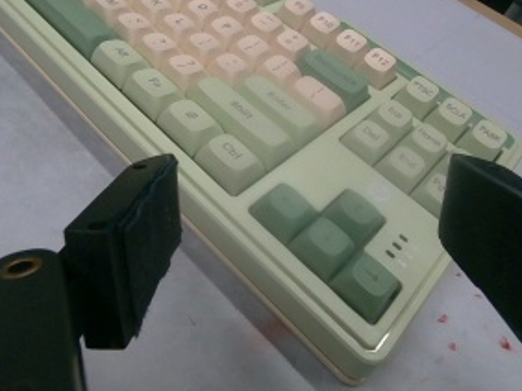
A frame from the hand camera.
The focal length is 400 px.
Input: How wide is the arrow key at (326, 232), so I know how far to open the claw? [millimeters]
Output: Somewhere near 16 millimeters.
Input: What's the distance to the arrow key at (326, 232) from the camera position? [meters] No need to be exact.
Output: The depth is 0.14 meters.
